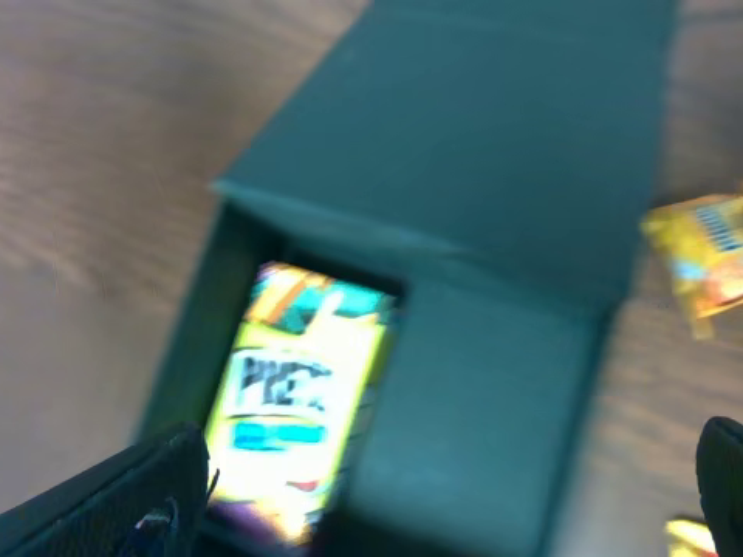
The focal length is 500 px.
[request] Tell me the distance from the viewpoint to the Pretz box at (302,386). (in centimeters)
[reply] approximately 26.7 cm
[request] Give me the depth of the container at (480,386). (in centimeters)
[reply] approximately 28.5 cm
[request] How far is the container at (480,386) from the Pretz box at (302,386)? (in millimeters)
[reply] approximately 98 mm
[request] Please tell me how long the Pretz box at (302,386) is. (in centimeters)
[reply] approximately 12.7 cm
